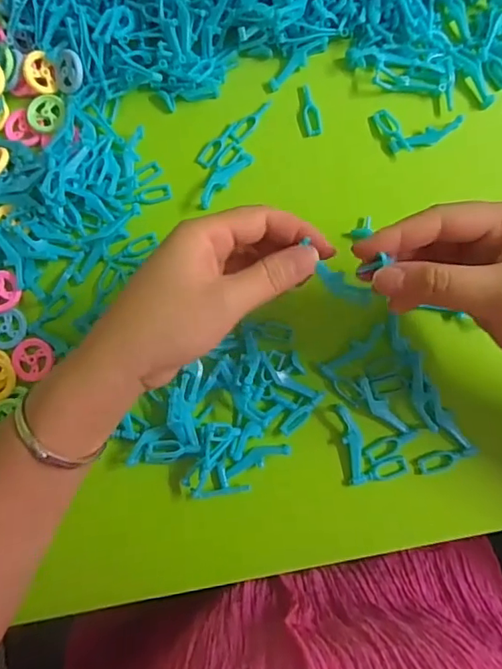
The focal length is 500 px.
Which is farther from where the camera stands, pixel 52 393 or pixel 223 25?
pixel 223 25

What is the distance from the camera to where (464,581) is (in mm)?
369

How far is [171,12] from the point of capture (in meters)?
0.336

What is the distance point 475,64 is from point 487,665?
364 millimetres

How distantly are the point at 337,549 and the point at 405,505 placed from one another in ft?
0.199

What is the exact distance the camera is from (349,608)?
0.337 meters

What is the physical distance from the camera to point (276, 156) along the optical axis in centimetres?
35.7

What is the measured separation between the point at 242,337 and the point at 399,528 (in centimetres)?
18.5

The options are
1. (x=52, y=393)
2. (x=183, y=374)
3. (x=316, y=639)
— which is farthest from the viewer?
(x=183, y=374)

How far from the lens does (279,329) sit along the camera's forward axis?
347 mm

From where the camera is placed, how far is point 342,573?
1.252 ft

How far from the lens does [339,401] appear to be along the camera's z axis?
341 millimetres

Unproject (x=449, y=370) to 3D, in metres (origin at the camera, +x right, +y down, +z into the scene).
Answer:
(0.142, 0.024, 0.374)

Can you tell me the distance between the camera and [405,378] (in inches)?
13.40

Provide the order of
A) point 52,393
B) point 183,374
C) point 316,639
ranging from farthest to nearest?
point 183,374 > point 316,639 > point 52,393

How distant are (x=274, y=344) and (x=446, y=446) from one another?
0.425 feet

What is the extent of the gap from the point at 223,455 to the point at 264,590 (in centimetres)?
9.6

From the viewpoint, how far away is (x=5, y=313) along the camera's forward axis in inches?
13.75

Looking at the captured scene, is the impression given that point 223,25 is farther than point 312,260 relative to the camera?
Yes

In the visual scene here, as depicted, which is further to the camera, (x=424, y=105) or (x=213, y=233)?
(x=424, y=105)

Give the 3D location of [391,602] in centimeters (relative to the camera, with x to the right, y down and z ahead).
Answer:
(9.0, 17.2, 35.2)

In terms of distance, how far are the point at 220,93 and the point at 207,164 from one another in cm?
5.6

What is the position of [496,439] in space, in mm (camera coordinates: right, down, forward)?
(167, 69, 364)
